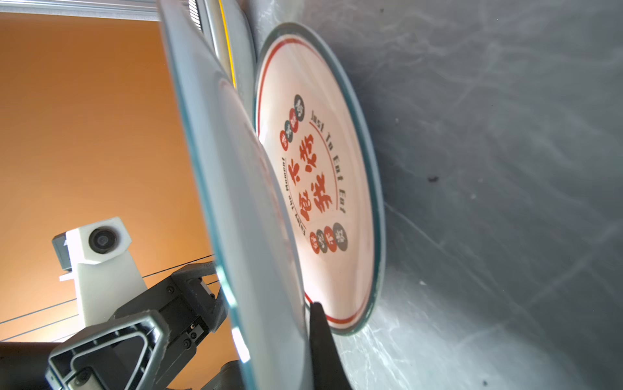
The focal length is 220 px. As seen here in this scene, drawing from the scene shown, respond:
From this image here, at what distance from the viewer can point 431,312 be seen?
0.101 metres

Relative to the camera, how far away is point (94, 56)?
1.692 ft

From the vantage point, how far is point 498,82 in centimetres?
6.3

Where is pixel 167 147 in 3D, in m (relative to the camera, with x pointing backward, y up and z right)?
(-0.580, 0.106, -0.364)

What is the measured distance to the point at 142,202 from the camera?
1.853 feet

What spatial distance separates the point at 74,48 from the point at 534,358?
2.696ft

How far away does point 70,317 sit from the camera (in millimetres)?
521

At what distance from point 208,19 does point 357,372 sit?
0.332 metres

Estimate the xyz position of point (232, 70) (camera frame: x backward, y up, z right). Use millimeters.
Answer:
(-230, 118, -76)

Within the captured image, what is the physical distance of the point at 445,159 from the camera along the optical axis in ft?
0.266

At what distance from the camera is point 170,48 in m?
0.056

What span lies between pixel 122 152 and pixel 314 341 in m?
0.670

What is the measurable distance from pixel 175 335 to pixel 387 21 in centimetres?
26.2

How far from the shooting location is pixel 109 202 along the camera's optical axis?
53.9 cm

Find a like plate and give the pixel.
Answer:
(337, 168)

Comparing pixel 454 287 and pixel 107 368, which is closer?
pixel 454 287

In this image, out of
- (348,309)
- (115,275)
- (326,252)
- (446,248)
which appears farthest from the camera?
(115,275)

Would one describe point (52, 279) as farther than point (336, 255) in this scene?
Yes
